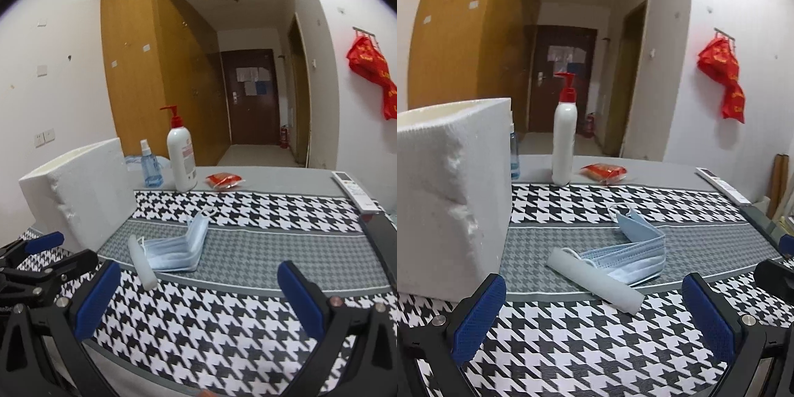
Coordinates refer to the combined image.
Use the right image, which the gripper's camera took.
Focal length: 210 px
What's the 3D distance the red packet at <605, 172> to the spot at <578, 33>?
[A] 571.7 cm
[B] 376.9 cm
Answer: [B] 376.9 cm
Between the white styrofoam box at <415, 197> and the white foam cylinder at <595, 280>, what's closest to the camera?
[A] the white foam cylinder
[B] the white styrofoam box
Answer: [B] the white styrofoam box
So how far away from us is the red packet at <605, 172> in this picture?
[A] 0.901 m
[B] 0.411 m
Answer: [B] 0.411 m
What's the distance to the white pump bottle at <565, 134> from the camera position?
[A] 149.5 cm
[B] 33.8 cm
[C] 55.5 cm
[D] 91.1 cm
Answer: [B] 33.8 cm
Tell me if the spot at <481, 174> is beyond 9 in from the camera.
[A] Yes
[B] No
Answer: [B] No
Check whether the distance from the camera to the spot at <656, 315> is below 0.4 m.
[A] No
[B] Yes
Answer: [B] Yes
